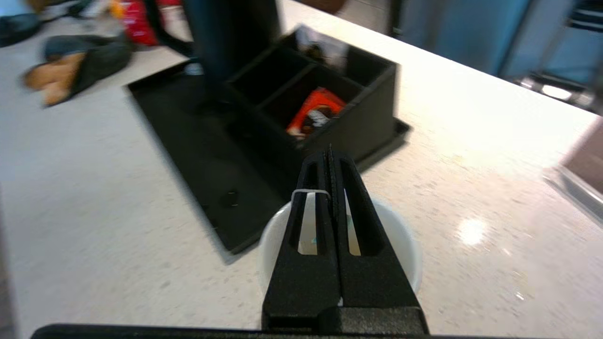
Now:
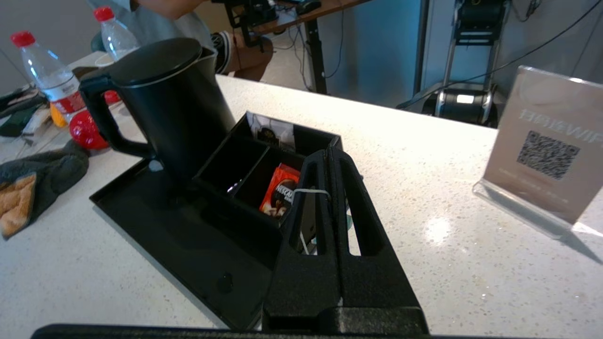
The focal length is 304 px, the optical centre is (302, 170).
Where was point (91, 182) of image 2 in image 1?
[131, 74]
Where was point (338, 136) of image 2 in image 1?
[397, 64]
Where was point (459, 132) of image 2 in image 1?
[545, 108]
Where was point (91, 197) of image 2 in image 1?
[126, 87]
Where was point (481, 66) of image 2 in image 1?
[588, 59]
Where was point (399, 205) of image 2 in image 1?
[445, 170]
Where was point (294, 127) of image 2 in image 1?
[349, 48]
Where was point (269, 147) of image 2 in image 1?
[314, 65]
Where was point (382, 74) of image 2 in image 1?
[462, 49]
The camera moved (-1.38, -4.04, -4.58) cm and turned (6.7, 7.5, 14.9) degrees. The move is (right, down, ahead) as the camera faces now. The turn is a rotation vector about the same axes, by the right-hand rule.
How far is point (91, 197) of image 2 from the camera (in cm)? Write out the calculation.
Same point in image 1: (126, 87)
Lens distortion: small
Corrected for the turn = (126, 87) rotated by (-6.7, -7.5, -14.9) degrees = (60, 174)
Parallax in x = 60 - 91 = -31 px
Pixels from centre = 60 - 302 = -242 px
Depth = (focal length * move right - pixels from centre * move ahead) / parallax = (304 * (-1.38) - (-242) * (-4.58)) / (-31) = (-419.52 - 1108.36) / (-31) = -1527.88 / (-31) = 49.3 cm
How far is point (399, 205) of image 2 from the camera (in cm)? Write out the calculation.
Same point in image 1: (445, 170)
Lens distortion: small
Corrected for the turn = (445, 170) rotated by (-6.7, -7.5, -14.9) degrees = (399, 174)
Parallax in y = 174 - 205 = -31 px
Pixels from centre = 174 - 170 = 4 px
Depth = (focal length * move down - pixels from centre * move ahead) / parallax = (304 * (-4.04) - 4 * (-4.58)) / (-31) = (-1228.16 - (-18.32)) / (-31) = -1209.84 / (-31) = 39.0 cm
